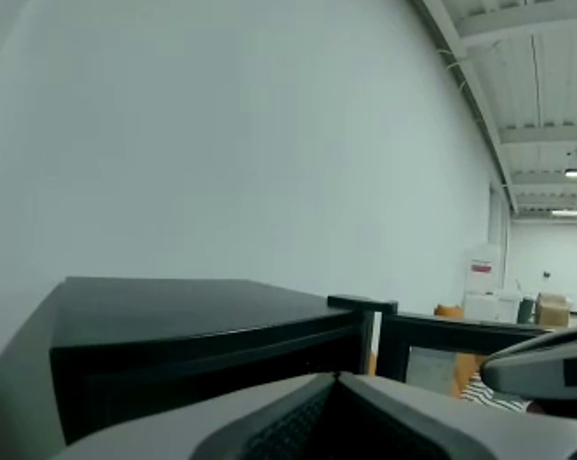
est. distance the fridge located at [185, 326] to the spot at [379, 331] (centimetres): 24.5
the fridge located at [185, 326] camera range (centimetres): 21.8
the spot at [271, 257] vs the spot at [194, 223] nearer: spot at [194, 223]
